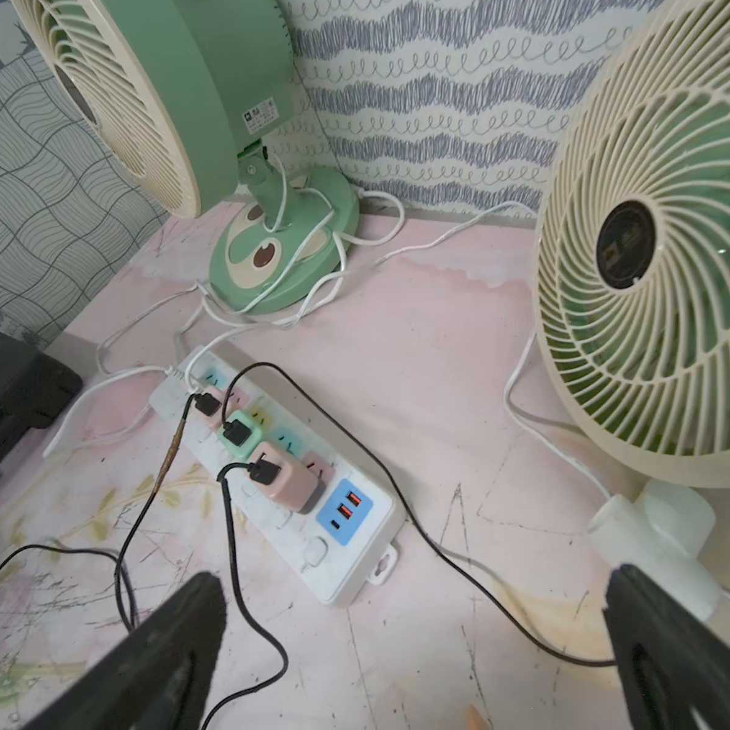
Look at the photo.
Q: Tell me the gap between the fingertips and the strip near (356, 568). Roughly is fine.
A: Around 20 centimetres
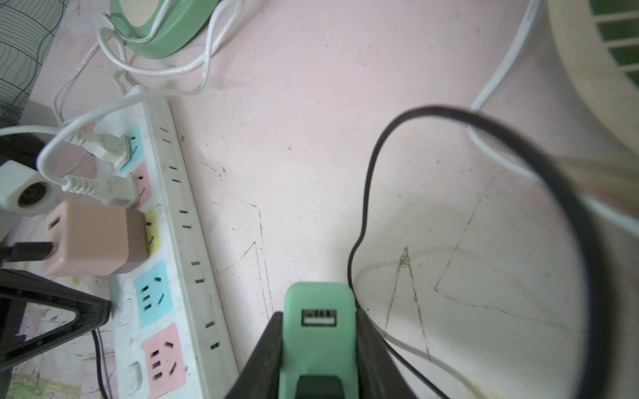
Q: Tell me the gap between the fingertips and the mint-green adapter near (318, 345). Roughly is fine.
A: Around 2 centimetres
